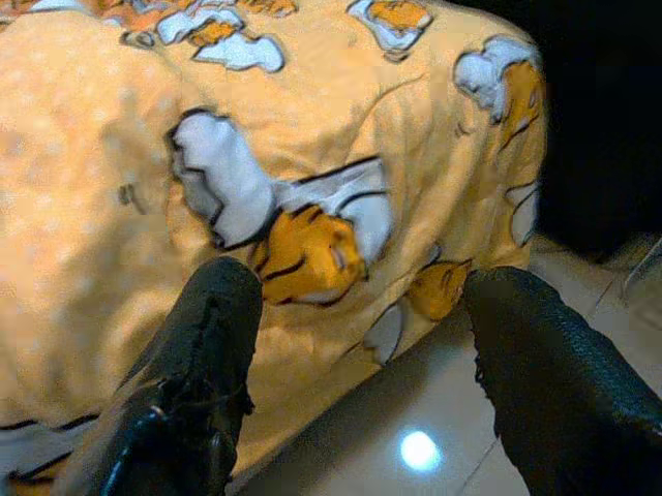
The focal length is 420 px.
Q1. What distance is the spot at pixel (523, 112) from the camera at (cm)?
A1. It's 67.0 cm away.

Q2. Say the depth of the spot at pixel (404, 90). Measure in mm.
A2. Roughly 525 mm.

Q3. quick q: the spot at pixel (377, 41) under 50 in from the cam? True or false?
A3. true

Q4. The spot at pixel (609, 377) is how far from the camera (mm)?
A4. Close to 62 mm.

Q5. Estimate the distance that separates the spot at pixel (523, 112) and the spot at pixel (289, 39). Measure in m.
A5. Around 0.384 m.

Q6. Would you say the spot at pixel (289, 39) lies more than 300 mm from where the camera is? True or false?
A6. true

